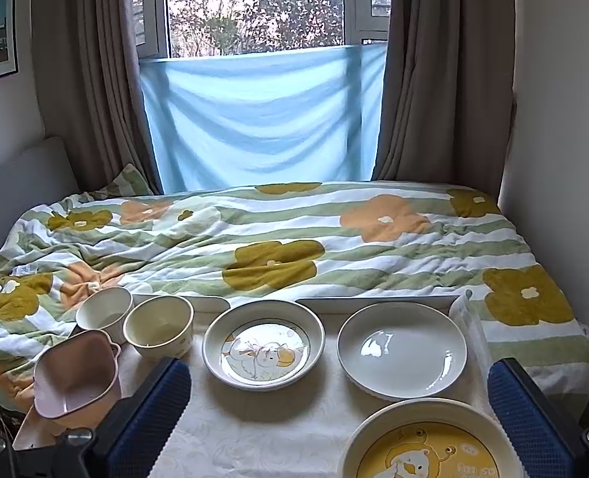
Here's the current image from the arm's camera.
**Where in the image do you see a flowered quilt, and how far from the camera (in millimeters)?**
(x=279, y=243), 1044 millimeters

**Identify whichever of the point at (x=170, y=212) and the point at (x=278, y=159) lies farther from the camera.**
Between the point at (x=278, y=159) and the point at (x=170, y=212), the one that lies farther from the camera is the point at (x=278, y=159).

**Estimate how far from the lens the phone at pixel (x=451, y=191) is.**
I can't see the phone here.

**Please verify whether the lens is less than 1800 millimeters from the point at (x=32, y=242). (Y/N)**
Y

